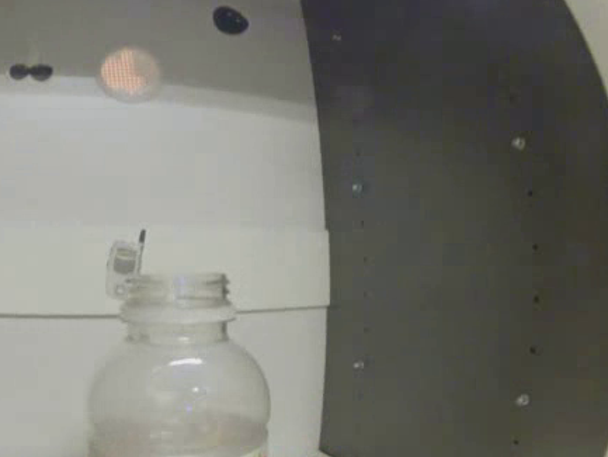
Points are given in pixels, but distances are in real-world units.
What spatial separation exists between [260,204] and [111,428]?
0.985ft

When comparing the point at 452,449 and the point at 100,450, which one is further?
the point at 452,449

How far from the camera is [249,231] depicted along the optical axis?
386mm

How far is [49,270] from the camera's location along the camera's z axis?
0.291m

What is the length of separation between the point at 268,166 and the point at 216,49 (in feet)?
0.457

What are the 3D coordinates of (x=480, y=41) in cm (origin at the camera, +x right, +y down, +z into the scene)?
(12.6, -13.4, 25.8)

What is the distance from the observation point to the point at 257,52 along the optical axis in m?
0.421

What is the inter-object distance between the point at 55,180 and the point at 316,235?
0.778 feet

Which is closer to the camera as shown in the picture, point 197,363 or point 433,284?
point 197,363

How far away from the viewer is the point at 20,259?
11.01 inches

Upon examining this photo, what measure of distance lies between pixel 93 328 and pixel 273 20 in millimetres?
391

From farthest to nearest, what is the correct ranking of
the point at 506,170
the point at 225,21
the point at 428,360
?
the point at 225,21, the point at 428,360, the point at 506,170

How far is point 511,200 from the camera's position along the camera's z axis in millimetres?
249

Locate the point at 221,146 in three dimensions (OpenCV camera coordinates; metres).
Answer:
(-0.070, -0.081, 0.383)

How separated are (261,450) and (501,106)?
24.6cm

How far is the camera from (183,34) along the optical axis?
0.381 meters

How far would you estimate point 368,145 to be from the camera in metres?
0.373

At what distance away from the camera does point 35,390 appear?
0.893ft

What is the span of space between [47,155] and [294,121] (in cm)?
23.4

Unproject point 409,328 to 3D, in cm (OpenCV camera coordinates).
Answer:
(8.1, 8.1, 32.2)

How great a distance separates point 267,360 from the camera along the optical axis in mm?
381

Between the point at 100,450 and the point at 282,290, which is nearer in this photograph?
the point at 100,450

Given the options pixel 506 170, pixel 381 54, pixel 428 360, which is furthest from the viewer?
pixel 381 54
